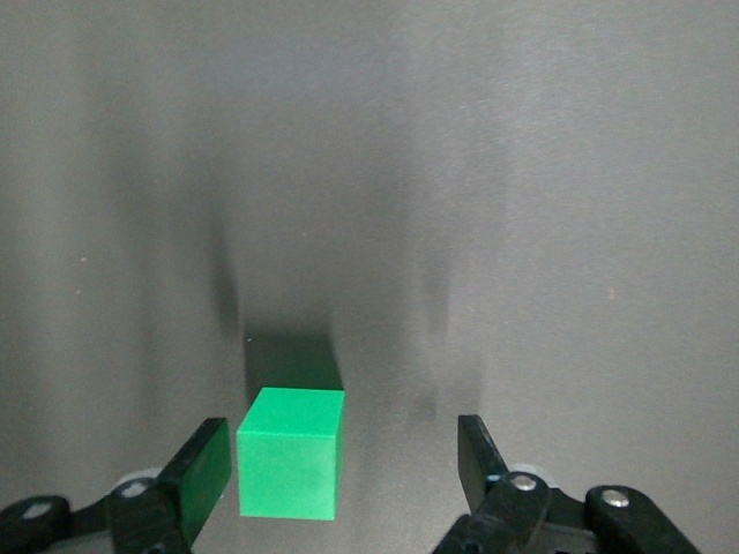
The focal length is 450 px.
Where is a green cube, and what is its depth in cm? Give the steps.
Position in the image: (289, 438)
Opposite edges: (286, 517), (292, 389)
Size in pixels = sqrt((292 - 286)**2 + (517 - 389)**2) = 128 px
Actual size ~ 4.5 cm
Depth = focal length * actual size / size in pixels = 450 * 4.5 / 128 = 15.8 cm
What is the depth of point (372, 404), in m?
0.183
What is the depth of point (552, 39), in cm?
15.3
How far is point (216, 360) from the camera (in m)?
0.180
